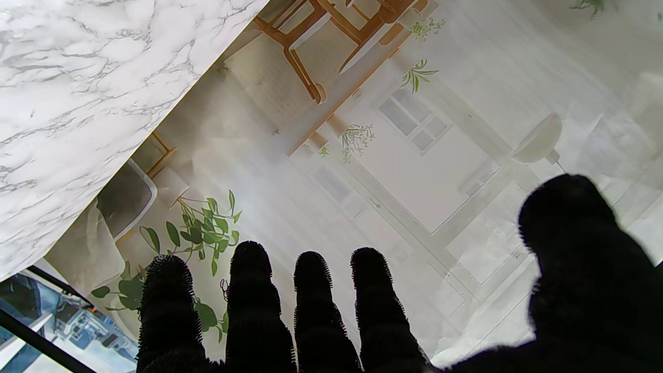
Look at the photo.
How far off is the spot at pixel (348, 138) from whoever took this picture?
67.3 cm
How far off is the spot at pixel (226, 134) from whoever took this picture?
62.4 cm
How far off is the spot at pixel (31, 229) from whoever took this picture?
42.4 cm
How far off is the spot at pixel (225, 112) from whoever took this picture?
62.3 cm
How far off is the spot at pixel (29, 60) from whoever took this picture?
20.5 cm
How far off is the spot at pixel (613, 169) from whoever took this picture?
64.9 cm
I need the actual distance from the spot at pixel (348, 138) to the spot at pixel (225, 112), not the on-screen one.
28.5 cm
How far is the spot at pixel (231, 199) from where the picture was taken?
62.2 cm
